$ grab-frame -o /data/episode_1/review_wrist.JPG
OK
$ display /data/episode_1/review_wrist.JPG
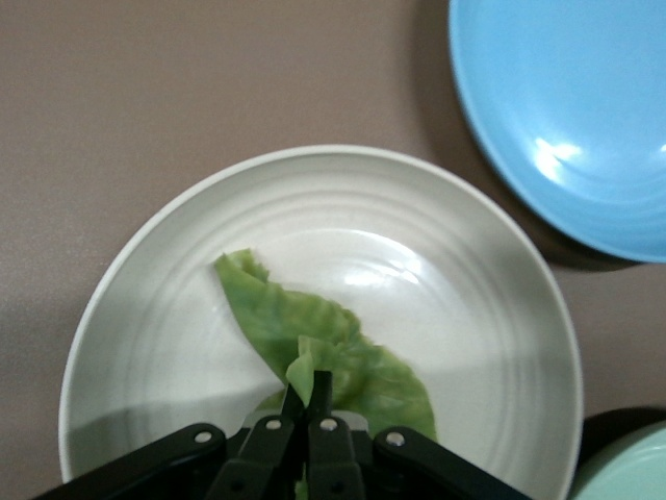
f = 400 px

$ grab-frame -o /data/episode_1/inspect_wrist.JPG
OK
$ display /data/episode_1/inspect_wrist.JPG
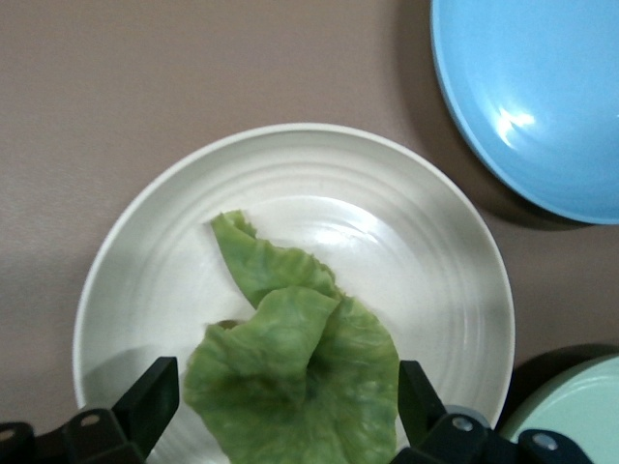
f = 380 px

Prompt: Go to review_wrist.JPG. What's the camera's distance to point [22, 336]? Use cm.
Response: Approx. 15.5 centimeters

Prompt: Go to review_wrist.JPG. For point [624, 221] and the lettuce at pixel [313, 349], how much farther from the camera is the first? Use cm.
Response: Approx. 3.0 centimeters

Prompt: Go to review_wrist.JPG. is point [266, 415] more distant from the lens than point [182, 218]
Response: No

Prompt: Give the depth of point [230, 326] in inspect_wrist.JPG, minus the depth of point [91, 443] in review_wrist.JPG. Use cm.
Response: 3.7 centimeters

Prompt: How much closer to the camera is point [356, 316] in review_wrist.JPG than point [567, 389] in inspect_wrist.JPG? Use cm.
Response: 3.6 centimeters

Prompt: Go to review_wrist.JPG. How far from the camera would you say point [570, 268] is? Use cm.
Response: Approx. 18.9 centimeters

